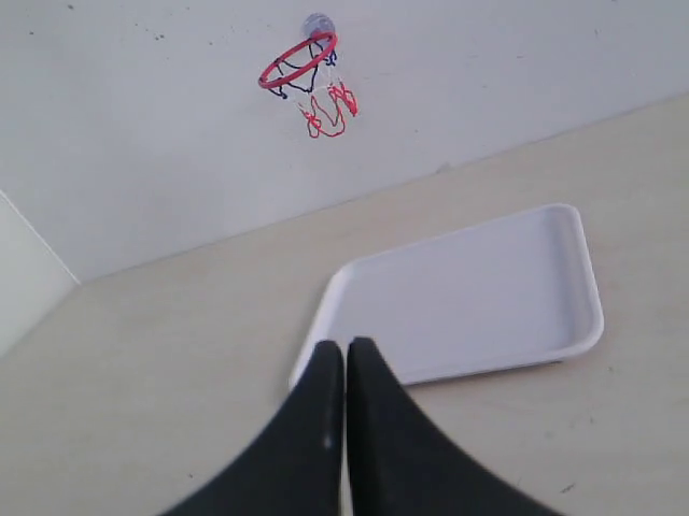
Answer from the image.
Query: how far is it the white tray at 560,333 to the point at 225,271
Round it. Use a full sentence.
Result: A string stretched from the white tray at 560,333 to the point at 225,271 would measure 54 cm.
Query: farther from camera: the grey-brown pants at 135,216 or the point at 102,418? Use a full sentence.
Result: I can't spot any grey-brown pants.
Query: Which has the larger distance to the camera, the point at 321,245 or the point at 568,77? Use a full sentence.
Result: In this photo, of the point at 321,245 and the point at 568,77, the more distant one is the point at 321,245.
